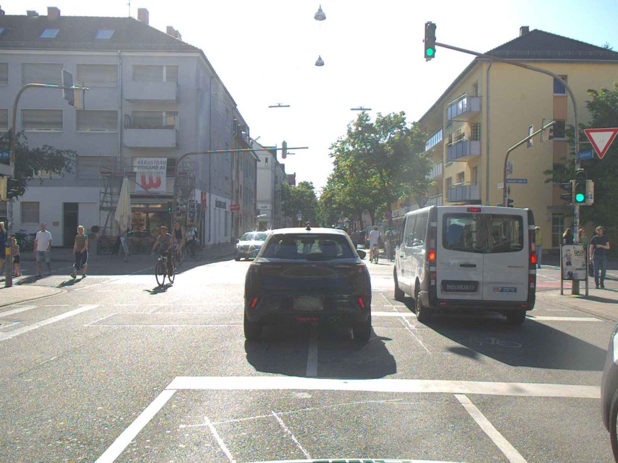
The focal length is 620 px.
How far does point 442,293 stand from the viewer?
10.0m

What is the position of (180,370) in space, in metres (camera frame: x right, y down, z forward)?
(-1.41, 1.46, 6.93)

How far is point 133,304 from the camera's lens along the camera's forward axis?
1314 centimetres

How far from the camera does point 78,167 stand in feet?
133

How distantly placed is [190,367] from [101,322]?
4334 mm

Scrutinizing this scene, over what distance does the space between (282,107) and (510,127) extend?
14865mm

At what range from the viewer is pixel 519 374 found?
684 cm

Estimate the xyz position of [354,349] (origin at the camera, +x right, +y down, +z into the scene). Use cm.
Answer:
(60, 147, 814)

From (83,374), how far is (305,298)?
2.76 m

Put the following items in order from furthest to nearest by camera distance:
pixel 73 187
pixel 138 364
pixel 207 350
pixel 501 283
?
1. pixel 73 187
2. pixel 501 283
3. pixel 207 350
4. pixel 138 364

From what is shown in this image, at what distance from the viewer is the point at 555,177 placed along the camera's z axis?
3680 cm

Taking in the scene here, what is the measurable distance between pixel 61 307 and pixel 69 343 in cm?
448

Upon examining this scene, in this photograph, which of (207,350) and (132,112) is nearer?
(207,350)

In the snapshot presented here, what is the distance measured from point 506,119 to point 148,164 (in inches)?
899

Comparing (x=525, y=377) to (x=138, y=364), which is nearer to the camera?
(x=525, y=377)

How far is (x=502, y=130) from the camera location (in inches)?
1578

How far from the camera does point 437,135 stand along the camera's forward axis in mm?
54992

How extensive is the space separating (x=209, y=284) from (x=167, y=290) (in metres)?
1.81

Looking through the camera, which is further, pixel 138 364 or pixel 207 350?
pixel 207 350

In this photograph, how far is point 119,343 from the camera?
337 inches

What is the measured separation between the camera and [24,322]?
1087cm

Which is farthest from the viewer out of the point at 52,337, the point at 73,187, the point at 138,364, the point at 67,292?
the point at 73,187

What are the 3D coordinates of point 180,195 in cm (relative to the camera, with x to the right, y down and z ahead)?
(-821, -222, 4027)
